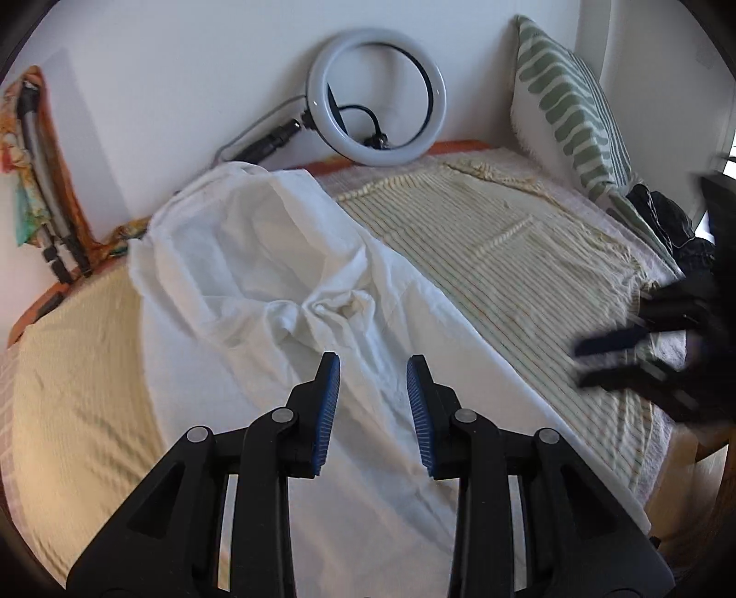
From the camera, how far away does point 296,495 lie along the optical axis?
0.133 meters

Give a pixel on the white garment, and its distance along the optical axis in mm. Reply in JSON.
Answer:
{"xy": [276, 285], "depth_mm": 236}

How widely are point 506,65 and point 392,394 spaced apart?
2.636 ft

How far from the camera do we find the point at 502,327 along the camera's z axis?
22.1 centimetres

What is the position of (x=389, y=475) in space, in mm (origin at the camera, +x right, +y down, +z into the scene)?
(11, 111, 144)

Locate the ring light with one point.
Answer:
(375,94)

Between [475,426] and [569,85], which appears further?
[569,85]

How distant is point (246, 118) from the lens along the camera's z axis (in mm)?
333

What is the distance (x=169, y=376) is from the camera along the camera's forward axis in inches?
6.24

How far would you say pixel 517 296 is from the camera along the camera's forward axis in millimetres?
246

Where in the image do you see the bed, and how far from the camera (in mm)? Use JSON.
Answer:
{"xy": [529, 258], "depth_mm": 291}

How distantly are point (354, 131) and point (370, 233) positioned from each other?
0.263 m

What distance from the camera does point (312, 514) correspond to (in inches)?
4.93

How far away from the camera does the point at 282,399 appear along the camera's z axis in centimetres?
17.1

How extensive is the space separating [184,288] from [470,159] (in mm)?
509

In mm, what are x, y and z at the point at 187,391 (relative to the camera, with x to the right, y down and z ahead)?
(-126, 69, 157)

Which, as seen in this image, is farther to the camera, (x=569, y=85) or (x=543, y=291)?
(x=569, y=85)

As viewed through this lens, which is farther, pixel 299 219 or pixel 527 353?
pixel 299 219

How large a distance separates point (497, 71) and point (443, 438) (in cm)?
79.2

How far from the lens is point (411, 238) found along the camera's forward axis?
0.292m
